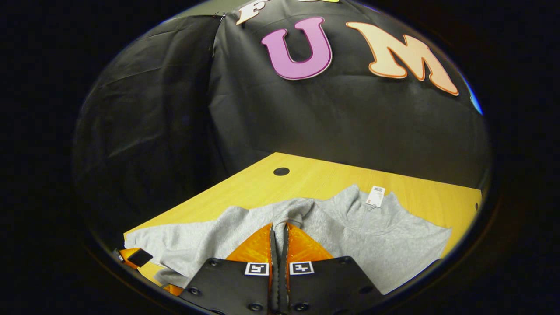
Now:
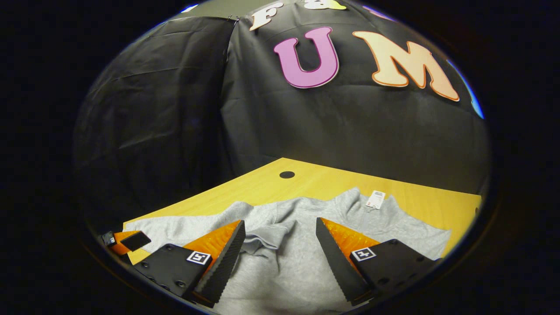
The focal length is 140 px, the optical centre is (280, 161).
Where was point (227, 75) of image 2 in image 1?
[213, 71]
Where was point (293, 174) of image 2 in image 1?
[287, 170]
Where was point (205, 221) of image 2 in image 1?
[201, 228]
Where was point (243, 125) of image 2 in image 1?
[233, 121]
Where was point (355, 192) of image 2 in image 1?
[354, 189]
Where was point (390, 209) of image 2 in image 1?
[391, 208]
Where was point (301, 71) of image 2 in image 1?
[292, 62]
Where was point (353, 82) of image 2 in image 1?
[348, 72]
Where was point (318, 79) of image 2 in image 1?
[310, 70]
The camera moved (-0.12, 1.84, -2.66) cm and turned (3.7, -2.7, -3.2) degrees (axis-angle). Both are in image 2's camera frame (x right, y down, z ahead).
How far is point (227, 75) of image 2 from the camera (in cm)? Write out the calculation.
In image 1: (213, 71)
Lens distortion: too large to triangulate
Depth by eye: about 69.9 cm
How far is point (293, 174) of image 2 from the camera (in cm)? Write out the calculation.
In image 1: (287, 170)
Lens distortion: small
Without the rotation = (287, 170) rotated by (-3.7, 2.7, 3.2) degrees = (293, 180)
Shift in y = 180 - 174 = 6 px, too small to triangulate
Depth by eye: about 52.9 cm
